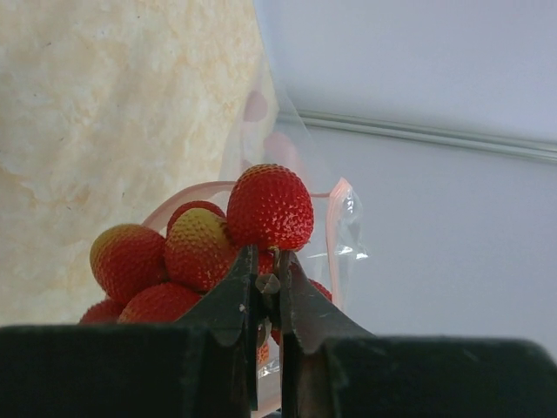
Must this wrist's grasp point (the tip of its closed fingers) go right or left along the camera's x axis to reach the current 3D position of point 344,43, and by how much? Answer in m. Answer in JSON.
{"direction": "right", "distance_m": 0.123}

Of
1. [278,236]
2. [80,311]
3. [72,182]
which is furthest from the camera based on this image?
[80,311]

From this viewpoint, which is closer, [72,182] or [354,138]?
[72,182]

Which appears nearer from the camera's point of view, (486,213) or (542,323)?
(542,323)

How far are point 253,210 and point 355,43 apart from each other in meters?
0.625

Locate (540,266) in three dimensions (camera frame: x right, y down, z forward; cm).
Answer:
(49.4, 10.8, 71.8)

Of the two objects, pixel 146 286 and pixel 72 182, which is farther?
pixel 72 182

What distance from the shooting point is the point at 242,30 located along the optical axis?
1.974ft

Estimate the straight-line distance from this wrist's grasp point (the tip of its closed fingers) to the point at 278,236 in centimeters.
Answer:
1.0

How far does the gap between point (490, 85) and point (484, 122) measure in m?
0.106

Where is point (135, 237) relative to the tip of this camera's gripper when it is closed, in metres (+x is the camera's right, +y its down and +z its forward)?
(-0.062, -0.006, 0.023)

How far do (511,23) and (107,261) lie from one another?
25.69 inches

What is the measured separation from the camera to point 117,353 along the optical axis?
1.25 inches

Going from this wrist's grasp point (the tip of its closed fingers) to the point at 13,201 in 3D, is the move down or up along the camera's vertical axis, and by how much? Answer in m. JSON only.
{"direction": "up", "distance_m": 0.025}

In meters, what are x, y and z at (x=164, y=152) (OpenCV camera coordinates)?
(-0.141, -0.069, 0.461)

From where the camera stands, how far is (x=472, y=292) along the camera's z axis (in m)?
0.719

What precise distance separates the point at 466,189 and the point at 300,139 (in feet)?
1.231

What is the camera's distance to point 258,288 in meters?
0.106

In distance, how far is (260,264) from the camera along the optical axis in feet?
0.468

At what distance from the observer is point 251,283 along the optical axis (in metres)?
0.104

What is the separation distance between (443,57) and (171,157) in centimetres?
49.7

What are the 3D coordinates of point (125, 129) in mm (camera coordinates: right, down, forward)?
(-159, -83, 384)

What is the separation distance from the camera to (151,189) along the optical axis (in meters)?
0.452

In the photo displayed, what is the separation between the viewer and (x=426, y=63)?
2.213ft

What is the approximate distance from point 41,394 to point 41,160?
32.2 centimetres

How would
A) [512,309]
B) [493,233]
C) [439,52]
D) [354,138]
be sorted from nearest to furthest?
[439,52] → [512,309] → [493,233] → [354,138]

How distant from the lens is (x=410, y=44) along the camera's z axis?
64.7 centimetres
